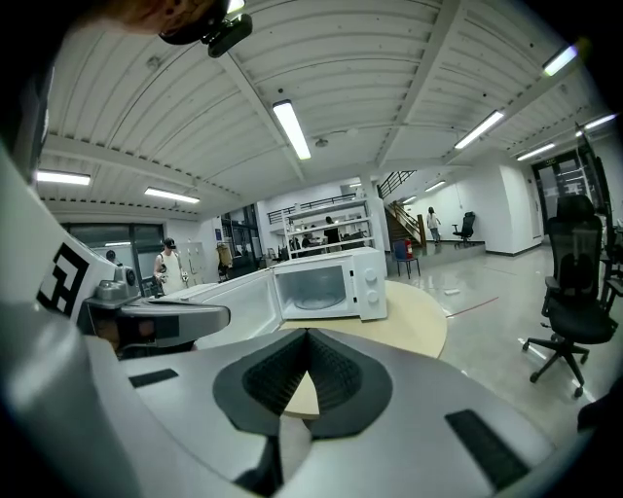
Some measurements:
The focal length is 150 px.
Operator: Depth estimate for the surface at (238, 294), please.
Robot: The distance between the lens and the surface at (238, 294) is 43 centimeters.
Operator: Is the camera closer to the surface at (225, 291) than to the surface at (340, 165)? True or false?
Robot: True.
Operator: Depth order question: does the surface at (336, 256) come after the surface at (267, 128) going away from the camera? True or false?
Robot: False.
